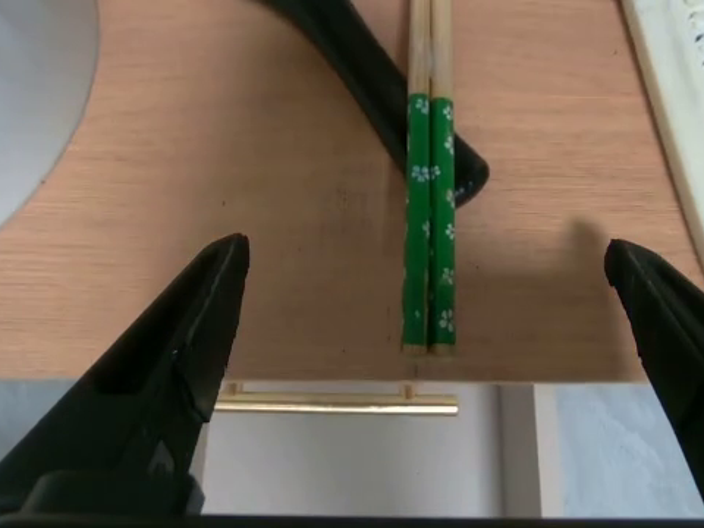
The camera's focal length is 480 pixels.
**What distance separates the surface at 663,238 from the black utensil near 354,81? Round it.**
11 centimetres

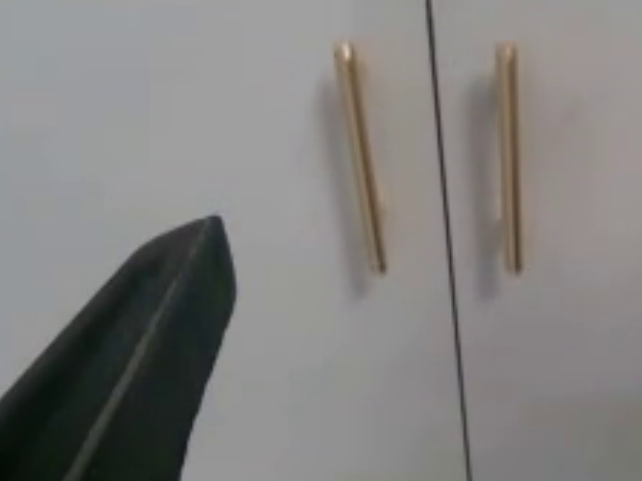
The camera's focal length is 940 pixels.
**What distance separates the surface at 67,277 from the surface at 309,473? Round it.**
22 centimetres

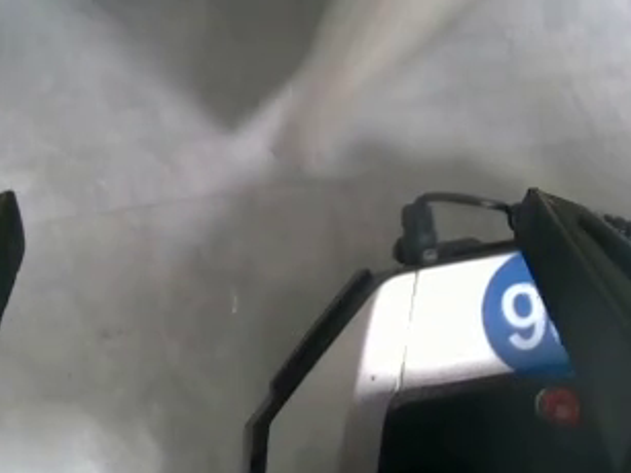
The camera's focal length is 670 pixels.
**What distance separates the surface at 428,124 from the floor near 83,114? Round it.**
37 centimetres

